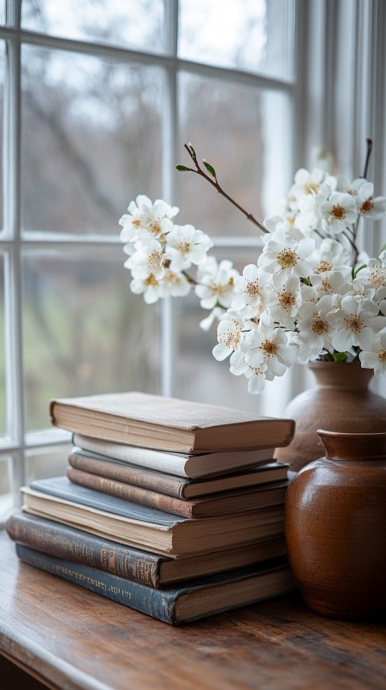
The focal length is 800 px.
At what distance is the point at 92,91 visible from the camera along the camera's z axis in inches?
52.5

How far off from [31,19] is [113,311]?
48 centimetres

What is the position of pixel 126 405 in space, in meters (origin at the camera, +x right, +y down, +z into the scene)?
(-0.09, 0.08, 1.12)

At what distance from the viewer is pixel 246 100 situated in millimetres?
1521

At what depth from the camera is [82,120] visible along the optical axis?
133cm

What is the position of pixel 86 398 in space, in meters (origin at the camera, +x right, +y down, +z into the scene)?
(-0.16, 0.08, 1.17)

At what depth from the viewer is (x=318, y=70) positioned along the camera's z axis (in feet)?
5.01

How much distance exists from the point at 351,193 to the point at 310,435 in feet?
1.12

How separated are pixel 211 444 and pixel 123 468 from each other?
0.15m

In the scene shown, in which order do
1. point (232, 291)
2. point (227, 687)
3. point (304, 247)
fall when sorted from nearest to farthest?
1. point (227, 687)
2. point (304, 247)
3. point (232, 291)

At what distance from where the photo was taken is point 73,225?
4.39 feet

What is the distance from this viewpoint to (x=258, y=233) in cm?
157

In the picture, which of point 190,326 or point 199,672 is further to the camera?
point 190,326

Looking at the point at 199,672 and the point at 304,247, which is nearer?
the point at 199,672

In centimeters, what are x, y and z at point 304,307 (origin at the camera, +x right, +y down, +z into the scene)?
(13, -5, 97)

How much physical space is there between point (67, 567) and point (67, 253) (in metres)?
0.52

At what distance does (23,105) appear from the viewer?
4.15 feet

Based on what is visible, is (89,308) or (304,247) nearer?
(304,247)

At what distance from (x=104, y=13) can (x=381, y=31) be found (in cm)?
51

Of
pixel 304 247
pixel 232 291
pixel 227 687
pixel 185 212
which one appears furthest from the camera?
pixel 185 212

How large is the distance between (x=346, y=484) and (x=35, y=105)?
777mm

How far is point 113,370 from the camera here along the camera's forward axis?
1420 mm

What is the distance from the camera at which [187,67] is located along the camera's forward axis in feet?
4.60
